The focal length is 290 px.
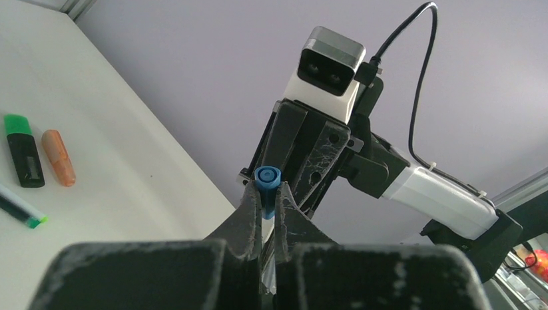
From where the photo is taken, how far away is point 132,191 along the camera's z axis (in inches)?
18.71

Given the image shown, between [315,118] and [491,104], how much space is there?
0.647 metres

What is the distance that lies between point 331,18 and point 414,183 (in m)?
0.465

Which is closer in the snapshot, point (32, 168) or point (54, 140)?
point (32, 168)

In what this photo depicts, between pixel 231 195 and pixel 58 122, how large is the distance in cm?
43.5

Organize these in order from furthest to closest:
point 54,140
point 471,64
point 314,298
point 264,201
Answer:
1. point 471,64
2. point 54,140
3. point 264,201
4. point 314,298

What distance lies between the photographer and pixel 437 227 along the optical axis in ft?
1.443

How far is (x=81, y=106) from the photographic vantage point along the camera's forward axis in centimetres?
50.4

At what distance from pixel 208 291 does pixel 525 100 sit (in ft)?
2.819

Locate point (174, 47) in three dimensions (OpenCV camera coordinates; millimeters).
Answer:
(-245, -265, 703)

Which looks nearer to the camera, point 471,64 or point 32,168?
point 32,168

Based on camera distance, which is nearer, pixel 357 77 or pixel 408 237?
pixel 357 77

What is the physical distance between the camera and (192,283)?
31 mm

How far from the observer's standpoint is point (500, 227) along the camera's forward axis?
383mm

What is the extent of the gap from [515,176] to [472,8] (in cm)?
41.0

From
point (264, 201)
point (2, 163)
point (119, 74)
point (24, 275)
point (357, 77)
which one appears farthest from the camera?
point (119, 74)

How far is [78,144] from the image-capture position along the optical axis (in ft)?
1.460

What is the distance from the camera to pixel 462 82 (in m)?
0.656

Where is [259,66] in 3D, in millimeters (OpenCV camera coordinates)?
(-36, -216, 695)

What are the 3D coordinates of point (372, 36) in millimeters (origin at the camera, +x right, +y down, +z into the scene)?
(226, -271, 656)

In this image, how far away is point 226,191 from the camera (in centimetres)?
77.8

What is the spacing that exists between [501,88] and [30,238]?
0.889 meters

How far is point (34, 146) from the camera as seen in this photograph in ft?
1.203
